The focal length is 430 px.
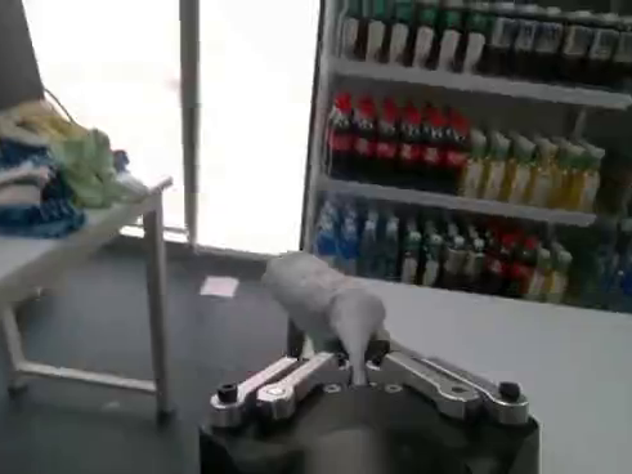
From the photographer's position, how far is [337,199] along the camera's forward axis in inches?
64.13

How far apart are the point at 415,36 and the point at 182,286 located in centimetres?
149.0

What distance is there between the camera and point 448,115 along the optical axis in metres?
1.397

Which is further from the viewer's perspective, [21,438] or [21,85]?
[21,438]

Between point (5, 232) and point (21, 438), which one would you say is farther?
point (21, 438)

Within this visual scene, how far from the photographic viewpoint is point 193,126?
1983 millimetres

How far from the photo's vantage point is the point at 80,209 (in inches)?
31.79

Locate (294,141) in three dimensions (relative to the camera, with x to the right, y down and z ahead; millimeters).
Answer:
(-100, -442, 1976)

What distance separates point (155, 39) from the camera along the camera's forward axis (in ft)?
6.232

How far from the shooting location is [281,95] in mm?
1907

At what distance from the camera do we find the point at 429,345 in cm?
52.5

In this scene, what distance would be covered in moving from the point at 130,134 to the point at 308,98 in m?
0.891

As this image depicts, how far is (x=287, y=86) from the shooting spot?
1.889 m

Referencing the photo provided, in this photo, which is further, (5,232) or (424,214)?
(424,214)

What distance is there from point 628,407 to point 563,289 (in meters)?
1.078

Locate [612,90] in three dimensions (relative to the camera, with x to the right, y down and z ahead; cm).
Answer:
(88.3, -43.6, 123.5)

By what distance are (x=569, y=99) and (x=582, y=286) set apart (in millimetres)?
603

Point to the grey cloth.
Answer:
[326, 300]
